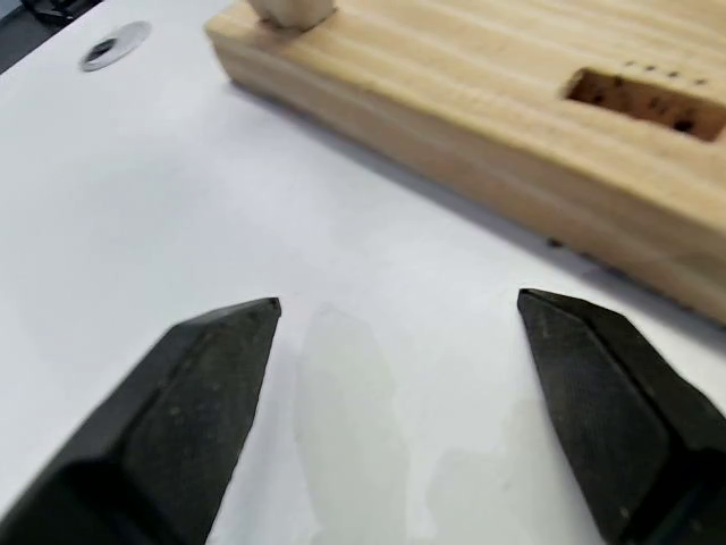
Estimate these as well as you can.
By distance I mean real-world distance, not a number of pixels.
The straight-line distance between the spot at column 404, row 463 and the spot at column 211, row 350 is 2 in.
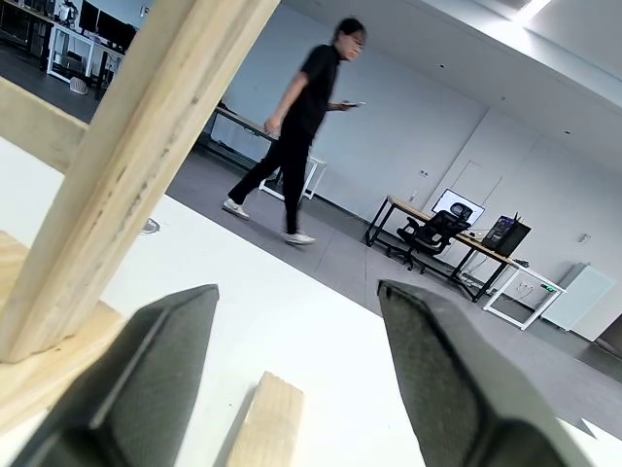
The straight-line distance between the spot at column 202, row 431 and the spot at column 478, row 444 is 7 in.
